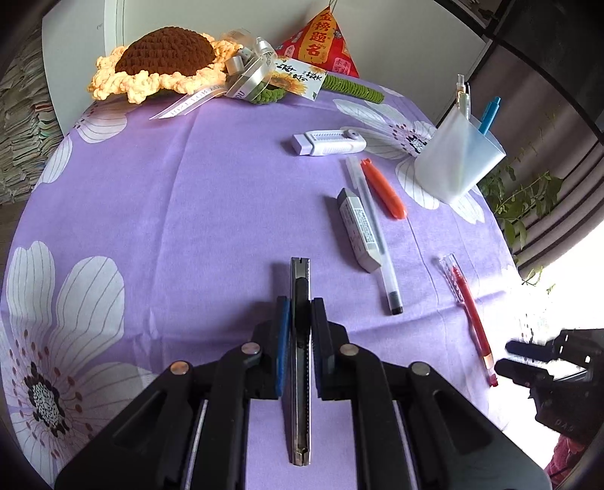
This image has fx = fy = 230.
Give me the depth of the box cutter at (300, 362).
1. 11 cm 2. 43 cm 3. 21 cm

1.

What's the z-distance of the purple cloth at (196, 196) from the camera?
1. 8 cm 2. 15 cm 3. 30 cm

2.

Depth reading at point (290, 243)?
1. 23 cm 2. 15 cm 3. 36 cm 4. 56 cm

2.

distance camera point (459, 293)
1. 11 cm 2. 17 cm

2.

